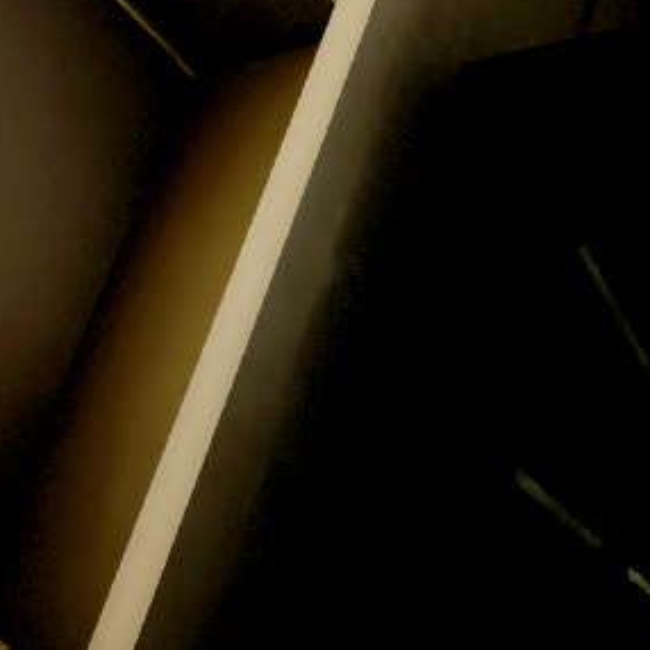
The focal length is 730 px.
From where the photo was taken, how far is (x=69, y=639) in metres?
2.45

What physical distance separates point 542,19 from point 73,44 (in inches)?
84.1

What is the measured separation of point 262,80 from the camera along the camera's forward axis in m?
3.41

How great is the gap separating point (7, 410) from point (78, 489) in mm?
521

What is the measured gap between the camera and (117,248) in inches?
136

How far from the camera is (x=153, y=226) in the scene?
3387 millimetres

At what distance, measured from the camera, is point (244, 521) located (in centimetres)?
121

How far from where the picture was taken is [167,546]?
1.09 metres

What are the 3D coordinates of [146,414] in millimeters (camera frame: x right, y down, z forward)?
(-713, 368, 2793)

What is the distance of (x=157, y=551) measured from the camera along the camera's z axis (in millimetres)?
1093

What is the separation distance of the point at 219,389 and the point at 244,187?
6.71ft

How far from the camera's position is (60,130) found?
3.23 m

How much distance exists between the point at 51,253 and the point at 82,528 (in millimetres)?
1236

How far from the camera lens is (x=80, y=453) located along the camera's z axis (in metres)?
2.92

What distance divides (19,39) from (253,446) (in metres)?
2.58

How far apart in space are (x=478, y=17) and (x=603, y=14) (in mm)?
717

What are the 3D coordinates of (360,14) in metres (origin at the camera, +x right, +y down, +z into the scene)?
(0.06, -0.56, 1.45)

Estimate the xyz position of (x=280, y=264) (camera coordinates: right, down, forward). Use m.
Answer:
(-0.08, -0.09, 1.26)
